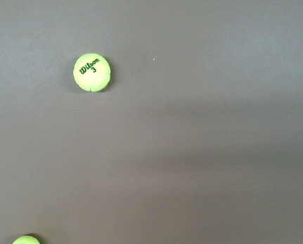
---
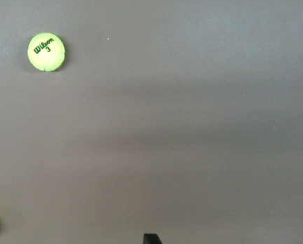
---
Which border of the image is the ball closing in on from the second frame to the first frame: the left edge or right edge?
right edge
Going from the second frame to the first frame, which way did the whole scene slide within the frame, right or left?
right
